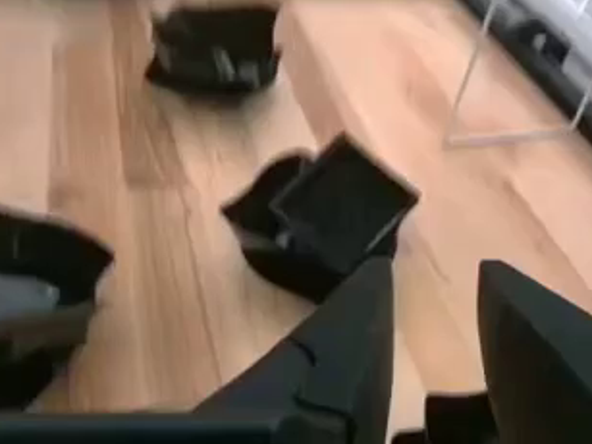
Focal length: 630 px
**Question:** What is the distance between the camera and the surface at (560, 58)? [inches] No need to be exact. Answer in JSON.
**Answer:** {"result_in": 22}

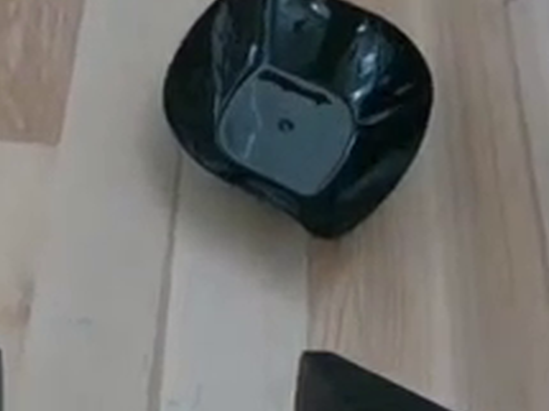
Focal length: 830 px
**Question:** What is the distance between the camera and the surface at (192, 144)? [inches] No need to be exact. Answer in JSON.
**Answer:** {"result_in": 11}

